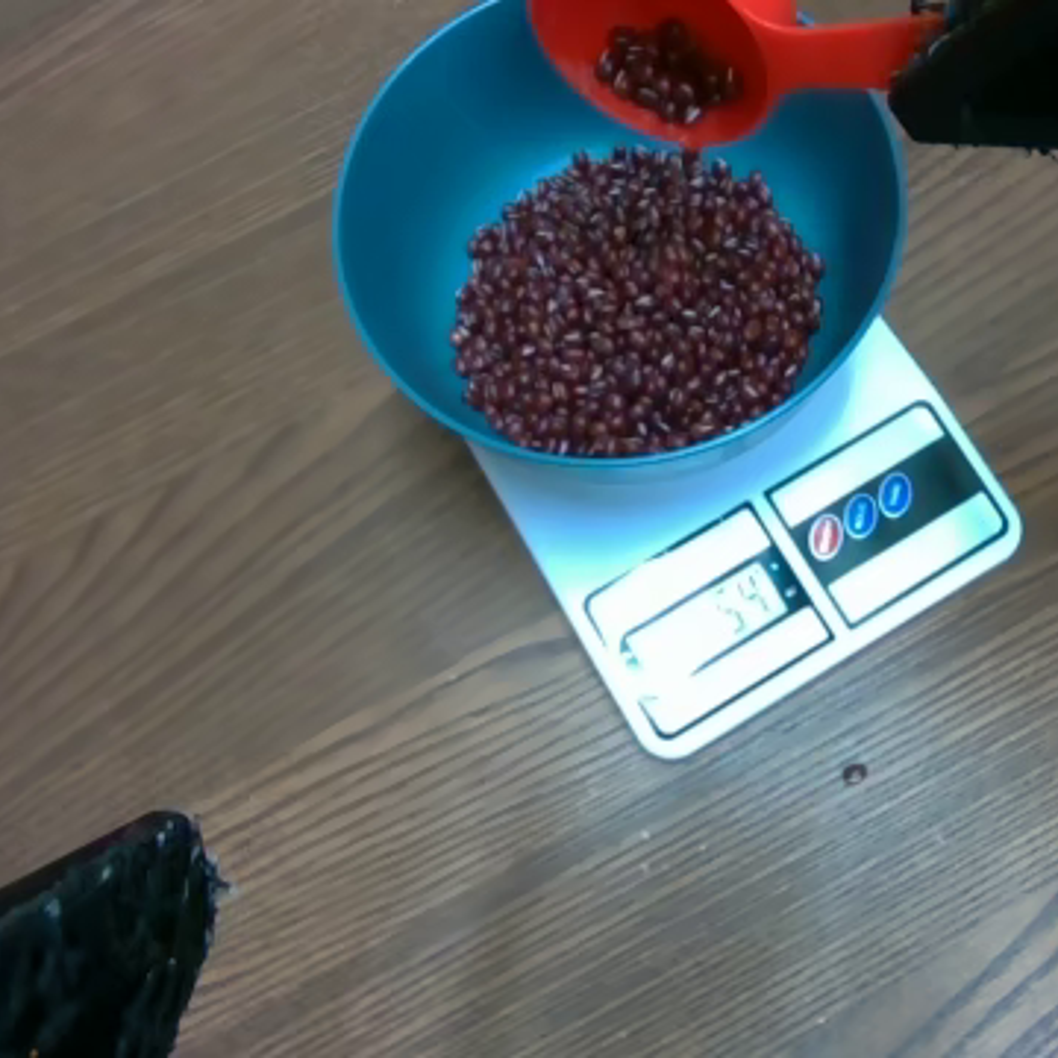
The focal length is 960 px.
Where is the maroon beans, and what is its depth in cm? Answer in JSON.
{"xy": [630, 295], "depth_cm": 31.6}
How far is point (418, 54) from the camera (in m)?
0.291
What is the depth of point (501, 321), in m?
0.324
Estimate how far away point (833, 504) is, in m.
0.331
